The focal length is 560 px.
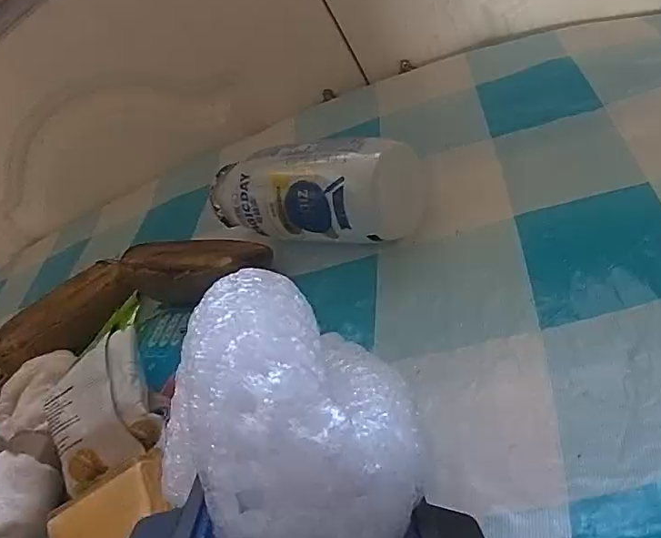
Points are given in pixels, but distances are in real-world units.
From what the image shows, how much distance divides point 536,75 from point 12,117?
14.22 inches

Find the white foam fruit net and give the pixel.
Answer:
(295, 444)

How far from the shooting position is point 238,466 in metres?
0.095

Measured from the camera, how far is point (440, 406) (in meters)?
0.161

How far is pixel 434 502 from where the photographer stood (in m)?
0.140

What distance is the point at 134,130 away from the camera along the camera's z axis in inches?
14.82

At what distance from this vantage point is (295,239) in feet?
0.771

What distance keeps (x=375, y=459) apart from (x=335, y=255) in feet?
0.479

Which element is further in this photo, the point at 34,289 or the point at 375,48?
the point at 34,289

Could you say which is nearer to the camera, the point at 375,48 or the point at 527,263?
the point at 527,263

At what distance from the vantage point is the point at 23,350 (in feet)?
0.783

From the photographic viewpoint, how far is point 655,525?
10.7cm

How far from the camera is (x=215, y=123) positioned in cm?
37.1

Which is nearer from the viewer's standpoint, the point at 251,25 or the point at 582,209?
the point at 582,209

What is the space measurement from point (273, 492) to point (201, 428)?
0.019 m

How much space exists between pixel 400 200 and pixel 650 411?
4.71 inches

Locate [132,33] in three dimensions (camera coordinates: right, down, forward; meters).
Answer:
(-0.125, -0.155, 0.324)

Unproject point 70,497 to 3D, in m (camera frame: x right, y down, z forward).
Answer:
(-0.099, 0.085, 0.183)
